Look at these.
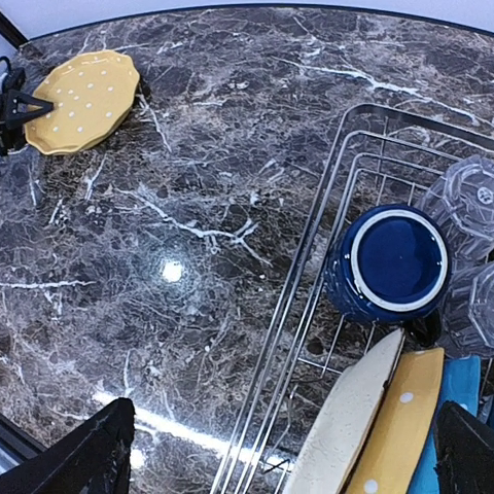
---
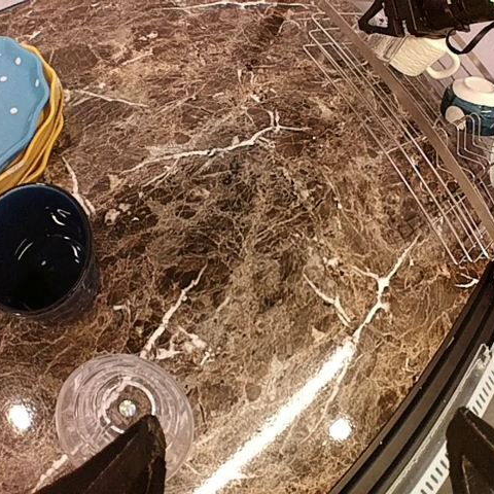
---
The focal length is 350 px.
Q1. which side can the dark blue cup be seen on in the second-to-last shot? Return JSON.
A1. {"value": "right"}

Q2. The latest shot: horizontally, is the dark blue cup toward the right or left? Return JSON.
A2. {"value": "left"}

